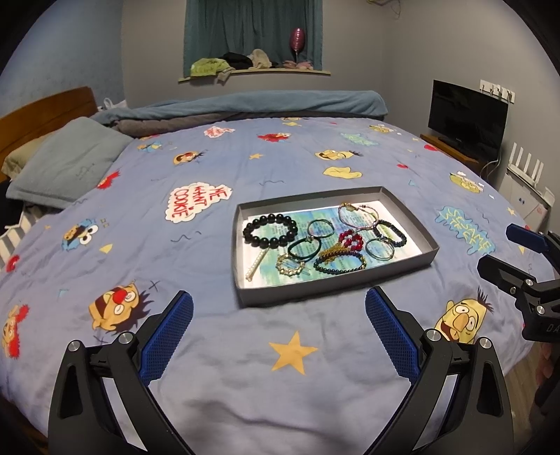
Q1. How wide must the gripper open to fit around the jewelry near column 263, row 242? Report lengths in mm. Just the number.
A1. 91

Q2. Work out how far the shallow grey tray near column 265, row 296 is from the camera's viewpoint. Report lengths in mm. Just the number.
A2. 246

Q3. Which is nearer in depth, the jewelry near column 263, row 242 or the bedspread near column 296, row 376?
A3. bedspread

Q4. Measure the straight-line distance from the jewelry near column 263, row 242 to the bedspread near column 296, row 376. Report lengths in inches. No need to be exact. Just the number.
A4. 8

